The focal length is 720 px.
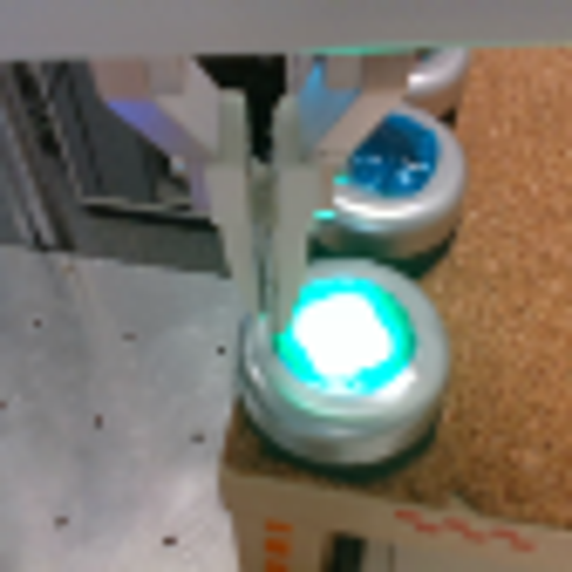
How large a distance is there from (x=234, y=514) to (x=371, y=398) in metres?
0.083

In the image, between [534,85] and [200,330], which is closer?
[534,85]

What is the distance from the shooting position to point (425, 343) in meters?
0.218

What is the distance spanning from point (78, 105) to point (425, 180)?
61.67 inches

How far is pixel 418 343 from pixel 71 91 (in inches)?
62.71

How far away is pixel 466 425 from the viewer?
0.238 metres

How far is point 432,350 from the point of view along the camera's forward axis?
0.715ft

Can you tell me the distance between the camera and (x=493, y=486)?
227 mm

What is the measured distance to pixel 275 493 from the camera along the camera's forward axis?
238 millimetres

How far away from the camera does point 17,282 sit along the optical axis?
0.797 metres

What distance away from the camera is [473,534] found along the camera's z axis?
23.5 cm

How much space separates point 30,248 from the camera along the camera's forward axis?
846 millimetres

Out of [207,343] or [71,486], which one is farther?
[207,343]

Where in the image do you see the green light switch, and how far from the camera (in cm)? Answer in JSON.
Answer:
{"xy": [350, 343], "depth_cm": 21.2}

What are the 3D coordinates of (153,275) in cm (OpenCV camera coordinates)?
(-15.5, -1.3, 80.0)

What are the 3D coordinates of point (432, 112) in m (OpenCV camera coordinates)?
(0.058, -0.072, 0.296)

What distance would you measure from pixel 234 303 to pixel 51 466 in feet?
0.806

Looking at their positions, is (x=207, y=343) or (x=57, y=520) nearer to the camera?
(x=57, y=520)
